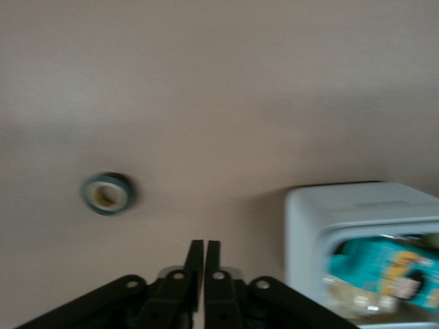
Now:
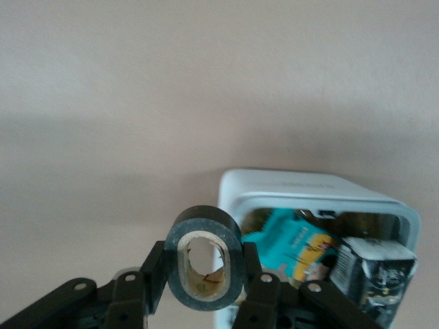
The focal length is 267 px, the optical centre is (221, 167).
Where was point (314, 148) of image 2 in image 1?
[370, 156]
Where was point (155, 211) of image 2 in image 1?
[225, 234]
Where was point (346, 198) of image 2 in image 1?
[428, 220]
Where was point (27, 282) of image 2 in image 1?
hidden
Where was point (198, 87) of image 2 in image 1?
[253, 116]
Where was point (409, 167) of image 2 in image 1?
out of view
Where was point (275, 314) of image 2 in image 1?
on the gripper
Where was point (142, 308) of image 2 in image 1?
on the gripper
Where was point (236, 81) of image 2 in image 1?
[288, 104]
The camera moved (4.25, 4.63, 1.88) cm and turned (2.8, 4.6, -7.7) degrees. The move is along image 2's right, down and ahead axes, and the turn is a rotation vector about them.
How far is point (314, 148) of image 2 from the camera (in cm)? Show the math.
Same point in image 1: (370, 156)
Lens distortion: small
Corrected for the turn = (370, 156) rotated by (-2.8, -4.6, 7.7) degrees = (342, 187)
Disparity in y = 187 − 148 = 39 px
Pixels from centre = 187 − 167 = 20 px
Depth = (focal length × move down − pixels from centre × move ahead) ÷ disparity = (267 × 4.63 − 20 × 1.88) ÷ 39 = (1236.21 − 37.6) ÷ 39 = 1198.61 ÷ 39 = 30.7 cm
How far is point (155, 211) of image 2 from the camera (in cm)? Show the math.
Same point in image 1: (225, 234)
Lens distortion: small
Corrected for the turn = (225, 234) rotated by (-2.8, -4.6, 7.7) degrees = (193, 247)
Disparity in x = 193 − 155 = 38 px
Pixels from centre = 193 − 221 = -28 px
Depth = (focal length × move right − pixels from centre × move ahead) ÷ disparity = (267 × 4.25 − (-28) × 1.88) ÷ 38 = (1134.75 − (-52.64)) ÷ 38 = 1187.39 ÷ 38 = 31.2 cm
